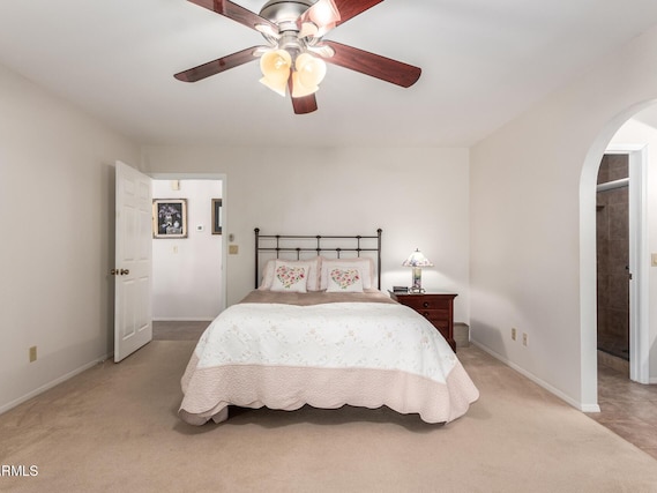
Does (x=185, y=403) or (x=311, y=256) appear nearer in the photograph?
(x=185, y=403)

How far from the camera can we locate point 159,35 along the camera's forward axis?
2293mm

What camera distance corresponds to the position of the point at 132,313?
4093 mm

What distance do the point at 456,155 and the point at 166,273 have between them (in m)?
4.55

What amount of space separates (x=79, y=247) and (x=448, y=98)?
3.57m

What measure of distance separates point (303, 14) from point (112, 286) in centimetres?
362

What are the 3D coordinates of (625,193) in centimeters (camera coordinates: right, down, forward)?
(308, -55, 399)

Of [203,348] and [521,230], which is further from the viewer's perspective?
[521,230]

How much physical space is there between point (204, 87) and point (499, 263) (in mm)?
3287

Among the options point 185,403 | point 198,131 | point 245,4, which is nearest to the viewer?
point 245,4

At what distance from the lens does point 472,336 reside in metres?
4.73

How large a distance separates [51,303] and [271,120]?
2521 mm

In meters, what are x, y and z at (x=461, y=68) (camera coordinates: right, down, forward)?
(0.94, -1.26, 2.72)

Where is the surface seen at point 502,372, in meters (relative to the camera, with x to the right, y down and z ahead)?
(1.62, 1.17, 3.57)

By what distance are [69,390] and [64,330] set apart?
531 millimetres

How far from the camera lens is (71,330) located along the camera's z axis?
11.1ft

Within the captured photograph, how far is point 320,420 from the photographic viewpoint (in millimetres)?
2547

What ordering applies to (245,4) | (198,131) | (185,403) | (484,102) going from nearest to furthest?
(245,4) → (185,403) → (484,102) → (198,131)

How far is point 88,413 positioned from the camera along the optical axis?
8.64ft

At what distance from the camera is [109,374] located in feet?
11.3

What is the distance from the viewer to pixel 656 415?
266 cm

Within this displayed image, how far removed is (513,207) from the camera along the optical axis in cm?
373

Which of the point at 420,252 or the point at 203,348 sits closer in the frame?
the point at 203,348
